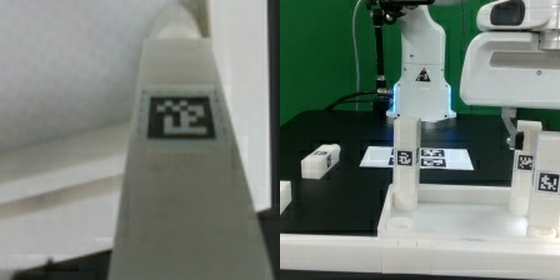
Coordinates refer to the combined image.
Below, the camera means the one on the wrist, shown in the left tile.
290 millimetres — is the tabletop at pixel (32, 73) closer than that to the camera? Yes.
What's the camera depth reading for the point at (274, 83)? 195 millimetres.
How far away from the viewer does the point at (198, 272) sit? 64 millimetres.
